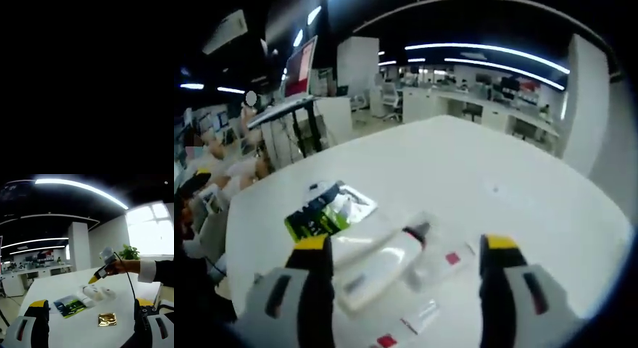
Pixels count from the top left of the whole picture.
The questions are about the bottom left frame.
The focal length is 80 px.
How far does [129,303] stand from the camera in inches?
10.45

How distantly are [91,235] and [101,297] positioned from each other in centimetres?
442.8

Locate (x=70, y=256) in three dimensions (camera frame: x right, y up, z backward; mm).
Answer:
(-790, 198, -3543)

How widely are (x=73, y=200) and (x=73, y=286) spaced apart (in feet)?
8.081

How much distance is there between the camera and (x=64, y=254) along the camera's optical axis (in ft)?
18.025

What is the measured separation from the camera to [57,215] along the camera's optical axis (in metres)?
2.303

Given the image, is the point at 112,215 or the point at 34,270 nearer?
the point at 34,270

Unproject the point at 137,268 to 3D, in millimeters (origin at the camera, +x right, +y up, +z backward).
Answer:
(220, -32, -284)

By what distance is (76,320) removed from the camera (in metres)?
0.215

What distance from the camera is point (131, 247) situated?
1101 millimetres

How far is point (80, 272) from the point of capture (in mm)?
1135

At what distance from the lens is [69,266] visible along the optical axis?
2.832 meters

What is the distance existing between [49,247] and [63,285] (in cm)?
561.4

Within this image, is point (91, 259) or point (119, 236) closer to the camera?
point (119, 236)

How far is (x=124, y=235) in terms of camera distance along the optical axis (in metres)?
2.476

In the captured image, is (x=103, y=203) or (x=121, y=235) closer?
(x=103, y=203)

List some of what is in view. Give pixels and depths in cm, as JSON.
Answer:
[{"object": "gold foil sachet", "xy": [107, 319], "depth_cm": 20.1}, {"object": "potted plant", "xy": [129, 252], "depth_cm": 103.1}]

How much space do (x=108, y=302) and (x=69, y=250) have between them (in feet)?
11.384
